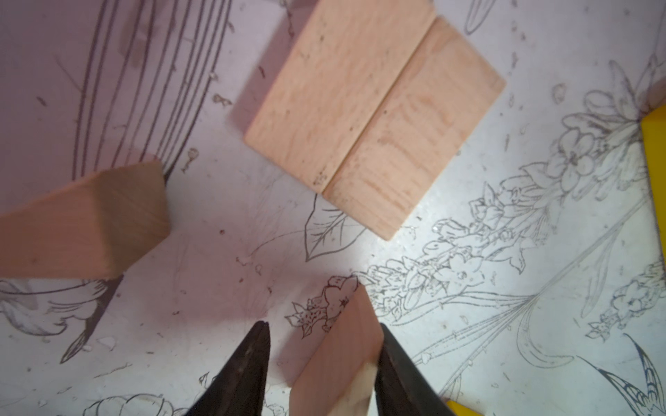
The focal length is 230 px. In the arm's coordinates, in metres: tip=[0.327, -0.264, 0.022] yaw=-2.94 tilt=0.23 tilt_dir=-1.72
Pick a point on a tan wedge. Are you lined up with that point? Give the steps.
Tan wedge: pixel (342, 356)
Spot straight below the gripper: (320, 315)
Offset right in the picture ≈ 0.007 m
Offset up in the picture ≈ -0.004 m
Picture right, in the arm's axes = (cos(yaw), sin(yaw)) = (cos(-2.94), sin(-2.94)) = (-0.980, -0.200)
Picture up, in the arm's axes = (-sin(yaw), cos(yaw)) = (0.200, -0.980)
Move = offset right × picture right + offset up × picture up = 0.007 × (-0.980, -0.200) + (-0.004) × (0.200, -0.980) = (-0.008, 0.003) m
Target = tip + move = (0.327, -0.264) + (-0.008, 0.003) = (0.319, -0.261) m
Distance to move = √((-0.008)² + 0.003²) = 0.009 m
Lined up (within 0.02 m)? 0.009 < 0.02, so yes
